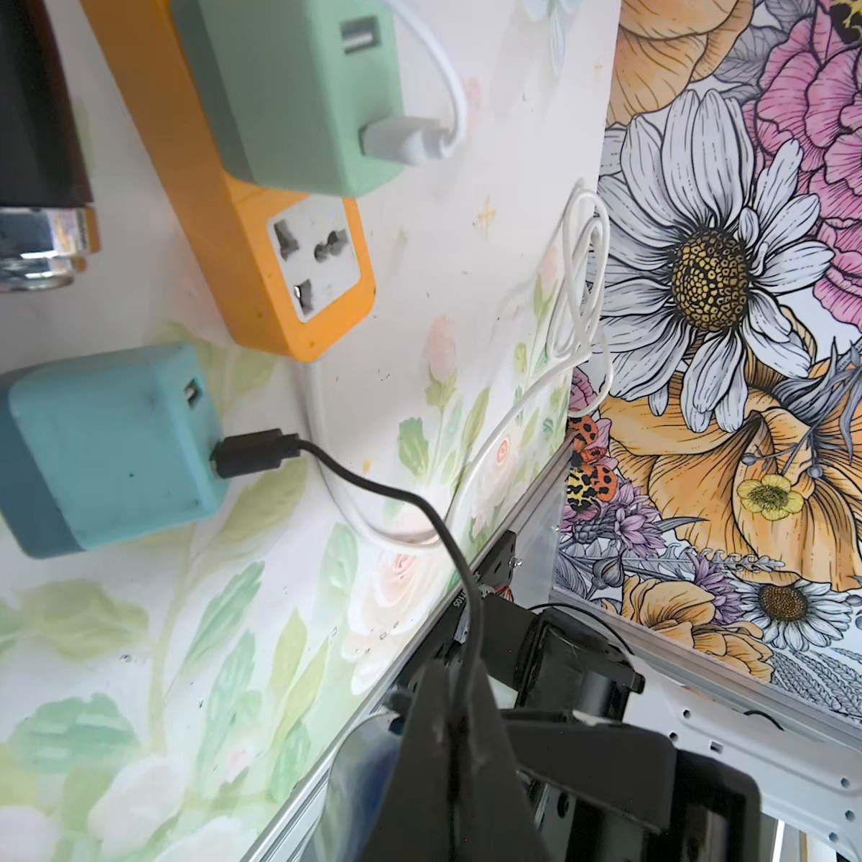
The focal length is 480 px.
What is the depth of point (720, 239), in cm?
51.8
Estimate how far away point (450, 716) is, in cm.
8.1
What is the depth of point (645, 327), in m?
0.590
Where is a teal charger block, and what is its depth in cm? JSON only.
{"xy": [292, 64], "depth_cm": 10.0}
